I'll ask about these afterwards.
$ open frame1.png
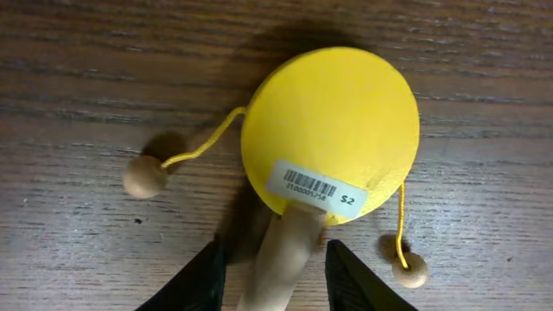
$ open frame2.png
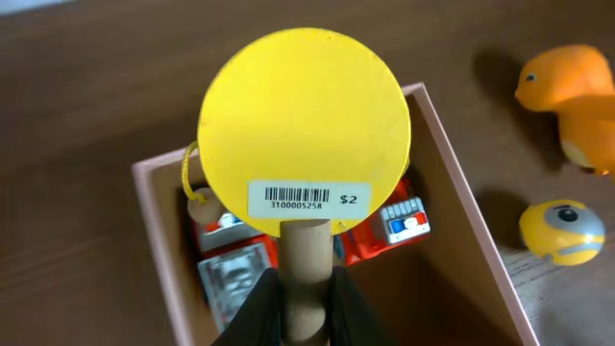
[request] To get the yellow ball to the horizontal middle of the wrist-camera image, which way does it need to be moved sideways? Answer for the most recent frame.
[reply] Left
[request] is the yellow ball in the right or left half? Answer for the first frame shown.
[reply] Left
